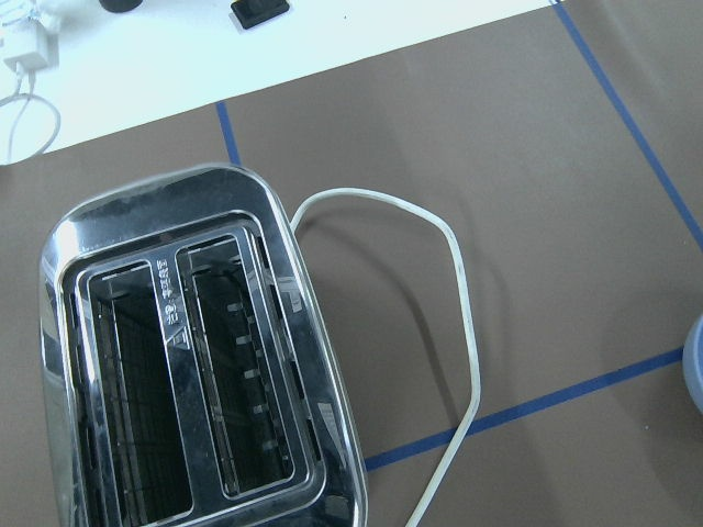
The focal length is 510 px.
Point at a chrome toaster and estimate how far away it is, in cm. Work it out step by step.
Position in the image: (199, 411)
Edge pixels: (43, 369), (329, 341)
Size in pixels = √((329 − 43)² + (369 − 341)²) = 287 px
Actual size ≈ 16.1 cm
Depth = focal length × actual size / size in pixels = 510 × 16.1 / 287 = 28.6 cm
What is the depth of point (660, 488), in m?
0.413
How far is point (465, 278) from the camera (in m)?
0.470
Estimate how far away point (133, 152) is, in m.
0.550
